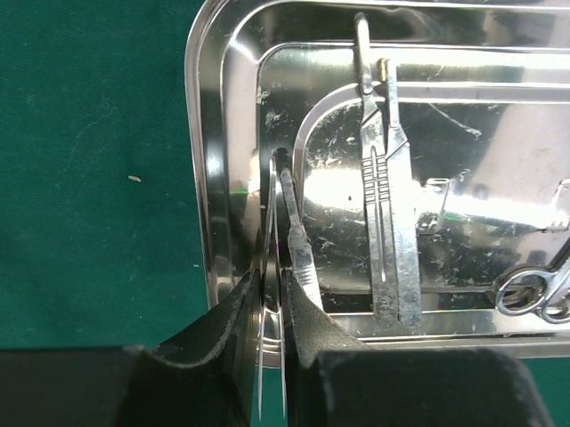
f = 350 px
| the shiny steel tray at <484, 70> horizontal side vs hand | right |
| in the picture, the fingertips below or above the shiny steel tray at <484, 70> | below |
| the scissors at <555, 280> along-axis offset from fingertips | 5 mm |
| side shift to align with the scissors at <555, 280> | 135 mm to the right |
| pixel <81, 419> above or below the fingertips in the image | below |
